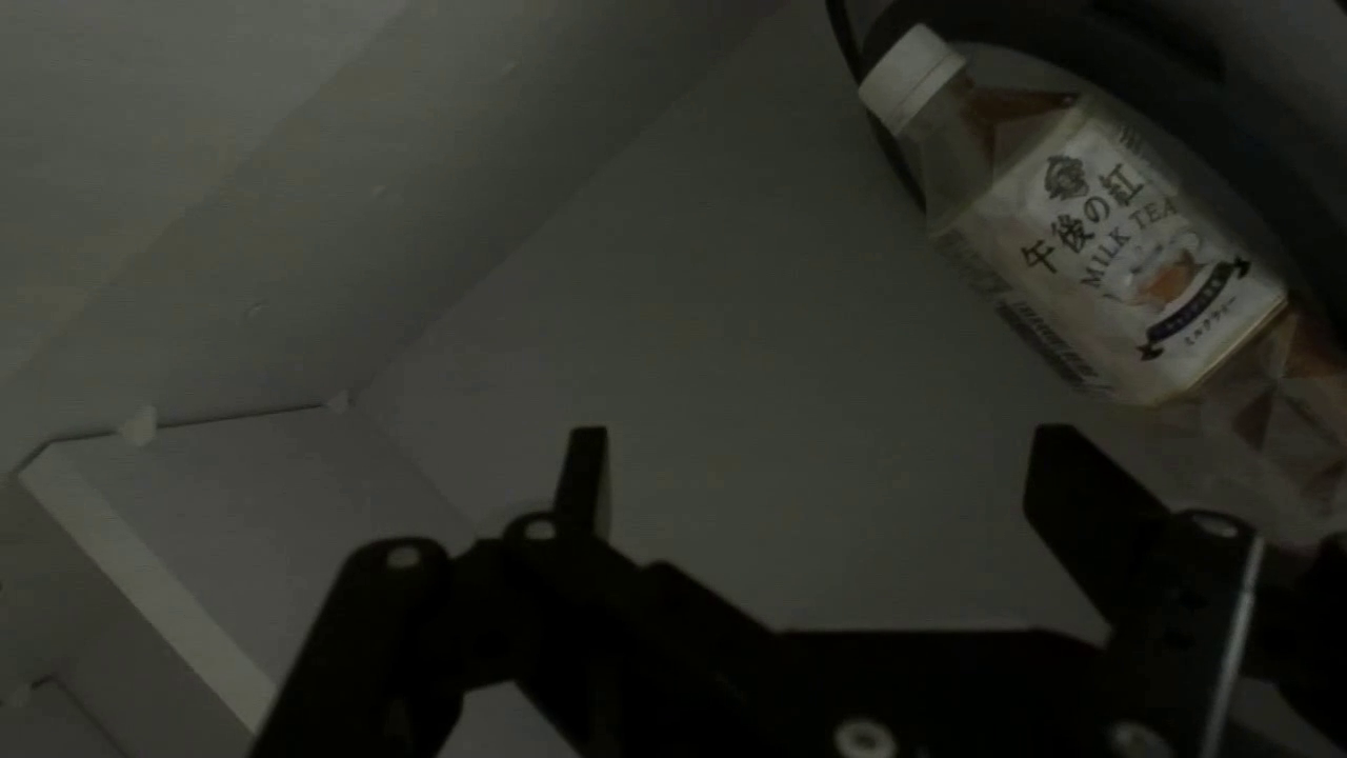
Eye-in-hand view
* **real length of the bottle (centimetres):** 13.9
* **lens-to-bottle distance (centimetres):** 22.9
